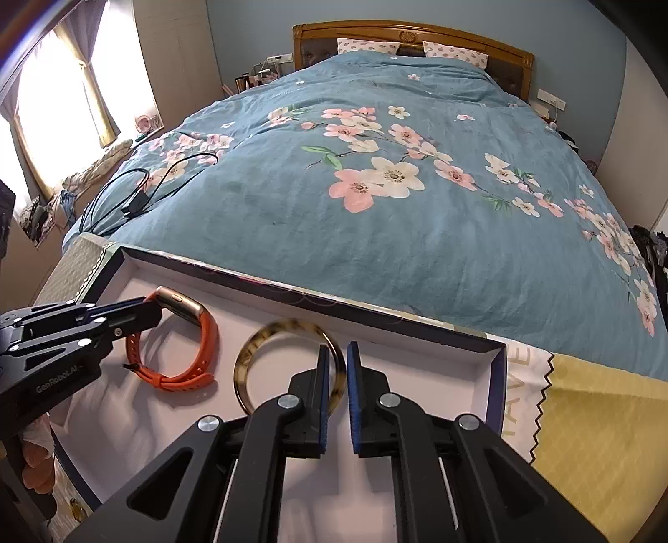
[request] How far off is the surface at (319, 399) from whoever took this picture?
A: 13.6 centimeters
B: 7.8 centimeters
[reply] B: 7.8 centimeters
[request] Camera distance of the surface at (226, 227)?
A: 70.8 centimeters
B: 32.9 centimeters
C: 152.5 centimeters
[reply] B: 32.9 centimeters
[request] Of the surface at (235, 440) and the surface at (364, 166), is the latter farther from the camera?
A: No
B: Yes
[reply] B: Yes
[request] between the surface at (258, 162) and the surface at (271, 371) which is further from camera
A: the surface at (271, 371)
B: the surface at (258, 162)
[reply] B: the surface at (258, 162)
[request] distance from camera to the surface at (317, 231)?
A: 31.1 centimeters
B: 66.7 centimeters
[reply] A: 31.1 centimeters
